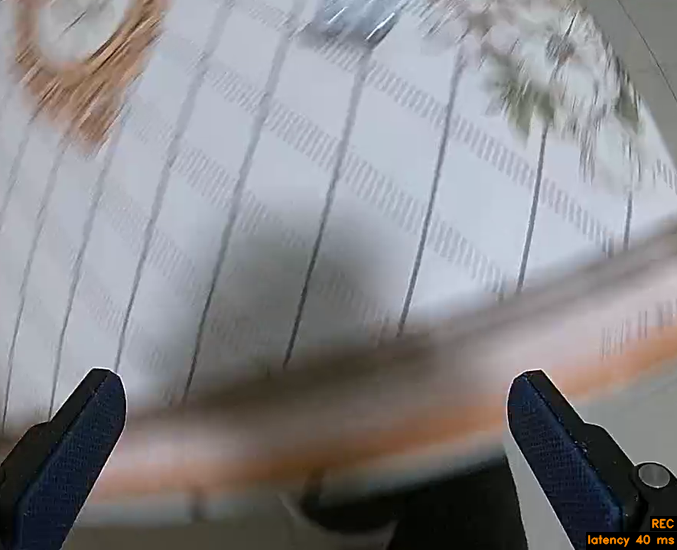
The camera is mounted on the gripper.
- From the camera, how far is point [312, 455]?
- 0.261 m
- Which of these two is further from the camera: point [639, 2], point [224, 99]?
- point [639, 2]
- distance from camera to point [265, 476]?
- 0.265 m
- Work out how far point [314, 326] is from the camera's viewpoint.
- 0.267 m
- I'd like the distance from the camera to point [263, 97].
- 0.288 m
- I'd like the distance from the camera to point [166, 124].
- 0.303 m
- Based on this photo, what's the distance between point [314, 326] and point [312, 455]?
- 0.076 m
